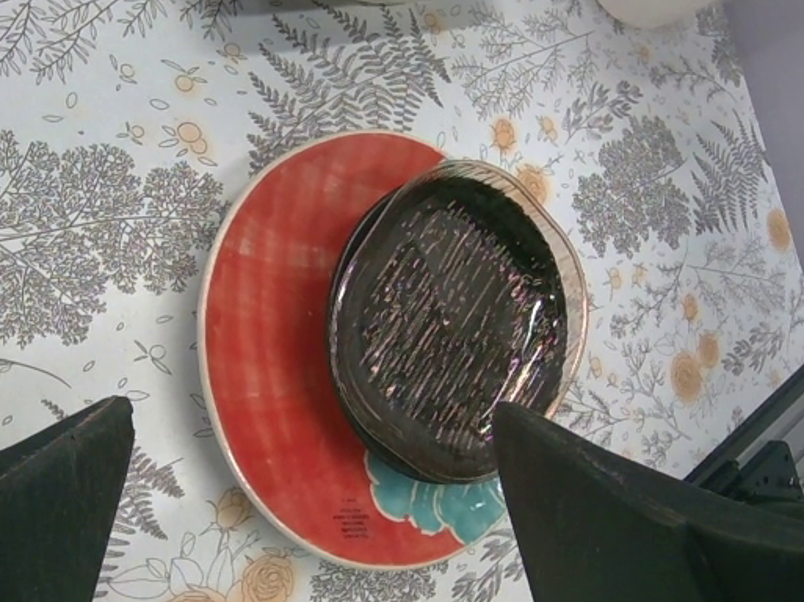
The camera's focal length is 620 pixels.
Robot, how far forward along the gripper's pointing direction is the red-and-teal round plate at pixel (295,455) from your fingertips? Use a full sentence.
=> The fingertips would draw even with the red-and-teal round plate at pixel (295,455) after a forward move of 5.7 centimeters.
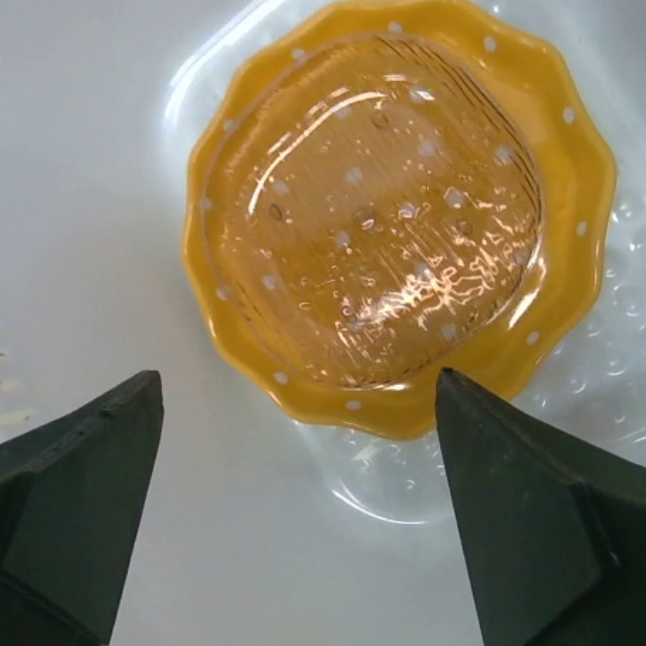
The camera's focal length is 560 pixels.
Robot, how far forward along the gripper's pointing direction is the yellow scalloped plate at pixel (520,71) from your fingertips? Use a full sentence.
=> The fingertips would draw even with the yellow scalloped plate at pixel (520,71) after a forward move of 14.0 centimeters.
